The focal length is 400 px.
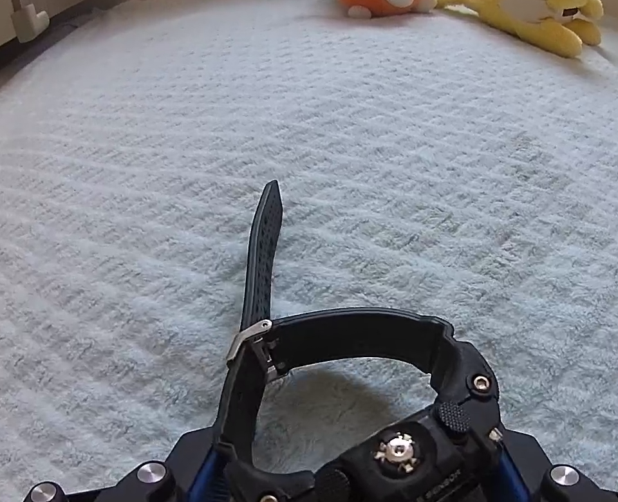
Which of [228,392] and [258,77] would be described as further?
[258,77]

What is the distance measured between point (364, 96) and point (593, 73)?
0.988 ft

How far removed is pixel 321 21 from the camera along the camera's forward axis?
1.292 ft

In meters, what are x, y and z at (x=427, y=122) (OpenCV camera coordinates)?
(0.069, -0.080, 0.224)

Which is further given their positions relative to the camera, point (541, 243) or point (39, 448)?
point (541, 243)

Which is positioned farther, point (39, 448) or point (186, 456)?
point (39, 448)

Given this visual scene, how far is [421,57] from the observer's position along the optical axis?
30.3cm

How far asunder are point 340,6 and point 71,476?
54.4cm

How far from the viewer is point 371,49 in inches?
12.46

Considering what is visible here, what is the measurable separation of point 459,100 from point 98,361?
260 millimetres

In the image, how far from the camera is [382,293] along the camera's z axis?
14.0 centimetres

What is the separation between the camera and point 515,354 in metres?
0.119

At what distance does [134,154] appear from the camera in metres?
0.220

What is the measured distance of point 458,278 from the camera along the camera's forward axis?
0.143 meters

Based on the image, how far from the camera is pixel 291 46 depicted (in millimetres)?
334

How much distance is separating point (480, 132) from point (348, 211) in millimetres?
111

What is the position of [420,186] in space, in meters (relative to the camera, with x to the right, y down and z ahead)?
(0.052, -0.031, 0.181)

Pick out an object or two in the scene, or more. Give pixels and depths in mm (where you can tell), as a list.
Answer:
- pale blue bedspread (358, 155): 200 mm
- chunky black watch (358, 445)
